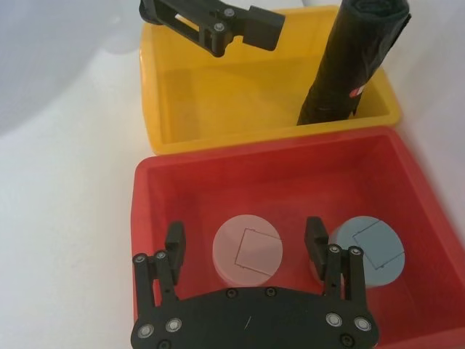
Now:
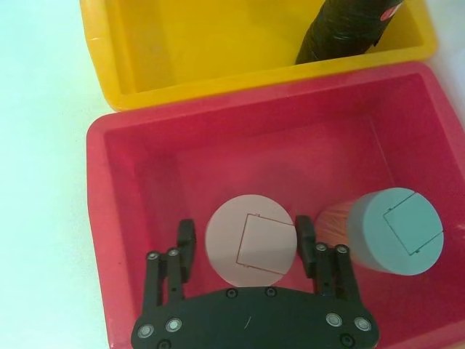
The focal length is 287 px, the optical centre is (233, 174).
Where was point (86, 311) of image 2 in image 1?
[113, 318]
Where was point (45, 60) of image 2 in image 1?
[108, 122]
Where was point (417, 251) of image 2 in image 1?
[382, 267]
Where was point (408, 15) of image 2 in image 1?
[376, 93]
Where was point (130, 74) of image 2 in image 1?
[168, 133]
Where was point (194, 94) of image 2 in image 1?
[213, 145]
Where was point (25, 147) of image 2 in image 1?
[85, 184]
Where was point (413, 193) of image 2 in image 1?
[378, 221]
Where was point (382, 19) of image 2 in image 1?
[351, 95]
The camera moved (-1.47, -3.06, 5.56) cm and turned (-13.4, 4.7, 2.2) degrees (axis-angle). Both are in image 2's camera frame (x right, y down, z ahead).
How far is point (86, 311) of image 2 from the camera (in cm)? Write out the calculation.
Match in image 1: (113, 318)
Lens distortion: small
Corrected for the turn = (113, 318) rotated by (13.4, -4.7, -2.2) degrees = (100, 250)
Shift in y = 250 - 311 = -61 px
Pixels from centre = 250 - 174 = 76 px
Depth = (focal length * move down - pixels from centre * move ahead) / shift = (287 * (-3.06) - 76 * 5.56) / (-61) = (-878.22 - 422.56) / (-61) = -1300.78 / (-61) = 21.3 cm
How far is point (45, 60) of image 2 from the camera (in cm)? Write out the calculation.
Match in image 1: (108, 122)
Lens distortion: small
Corrected for the turn = (108, 122) rotated by (13.4, -4.7, -2.2) degrees = (65, 50)
Shift in x = 65 - 45 = 20 px
Pixels from centre = 65 - 233 = -168 px
Depth = (focal length * move right - pixels from centre * move ahead) / shift = (287 * (-1.47) - (-168) * 5.56) / 20 = (-421.89 - (-934.08)) / 20 = 512.19 / 20 = 25.6 cm
